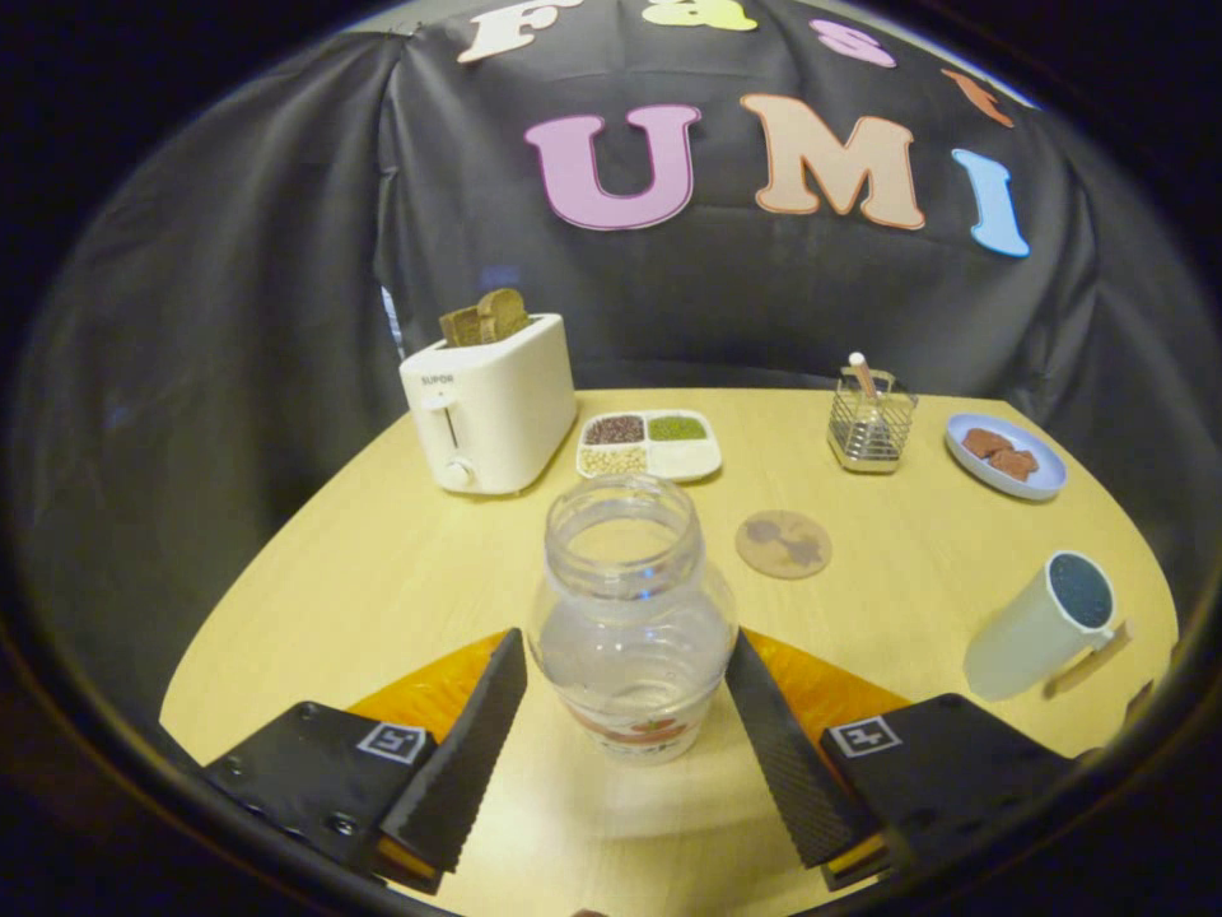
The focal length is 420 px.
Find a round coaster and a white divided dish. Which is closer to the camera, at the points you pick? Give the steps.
Round coaster: pixel (786, 549), depth ≈ 31.3 cm
White divided dish: pixel (679, 460), depth ≈ 40.8 cm
Depths: 31.3 < 40.8
Closer: round coaster
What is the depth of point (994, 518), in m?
0.326
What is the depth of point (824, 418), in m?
0.508
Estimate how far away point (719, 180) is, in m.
0.499
